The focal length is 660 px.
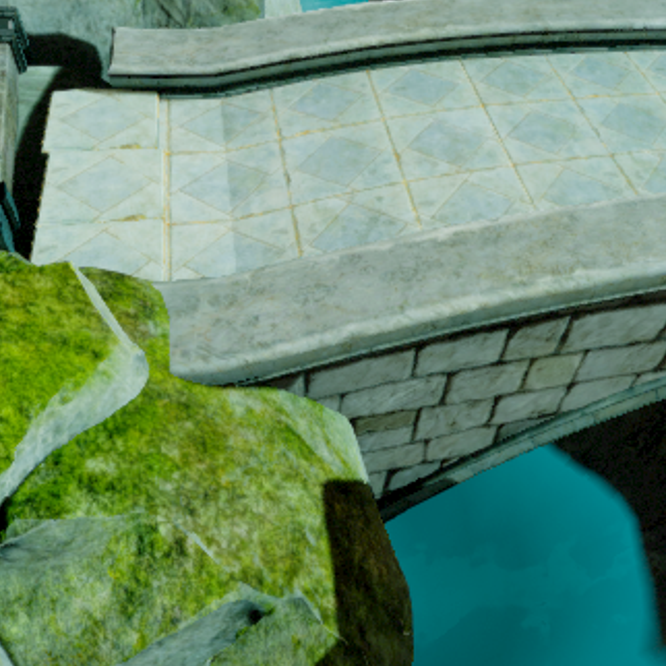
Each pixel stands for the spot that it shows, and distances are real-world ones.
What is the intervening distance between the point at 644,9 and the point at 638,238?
356 cm

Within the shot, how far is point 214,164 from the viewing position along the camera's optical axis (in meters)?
5.68

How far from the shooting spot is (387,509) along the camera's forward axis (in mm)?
6655

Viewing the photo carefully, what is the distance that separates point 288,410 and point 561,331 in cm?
202

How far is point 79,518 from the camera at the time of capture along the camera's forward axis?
11.3ft

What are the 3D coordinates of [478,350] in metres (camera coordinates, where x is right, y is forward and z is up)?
(1.07, 4.70, -0.12)

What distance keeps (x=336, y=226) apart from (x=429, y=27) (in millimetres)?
2383

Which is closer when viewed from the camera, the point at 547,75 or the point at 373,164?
the point at 373,164

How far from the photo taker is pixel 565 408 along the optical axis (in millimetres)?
5690

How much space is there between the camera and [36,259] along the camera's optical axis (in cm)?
487

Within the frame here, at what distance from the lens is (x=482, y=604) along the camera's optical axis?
42.5 feet

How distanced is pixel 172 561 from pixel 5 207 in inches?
113

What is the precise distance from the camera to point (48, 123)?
18.9ft

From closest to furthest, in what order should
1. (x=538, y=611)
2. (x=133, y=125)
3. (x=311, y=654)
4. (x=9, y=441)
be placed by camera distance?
1. (x=9, y=441)
2. (x=311, y=654)
3. (x=133, y=125)
4. (x=538, y=611)

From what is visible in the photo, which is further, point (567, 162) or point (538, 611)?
point (538, 611)

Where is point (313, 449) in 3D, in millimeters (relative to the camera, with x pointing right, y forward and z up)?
(-86, 4558, -751)

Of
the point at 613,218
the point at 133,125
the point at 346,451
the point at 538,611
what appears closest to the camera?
the point at 613,218

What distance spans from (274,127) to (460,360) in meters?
2.70

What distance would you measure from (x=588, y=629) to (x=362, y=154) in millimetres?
10029

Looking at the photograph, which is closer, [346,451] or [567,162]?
[346,451]

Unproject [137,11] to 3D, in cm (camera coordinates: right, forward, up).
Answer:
(-193, 700, 330)

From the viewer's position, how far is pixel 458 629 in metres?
12.8

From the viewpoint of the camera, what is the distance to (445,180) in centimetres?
515
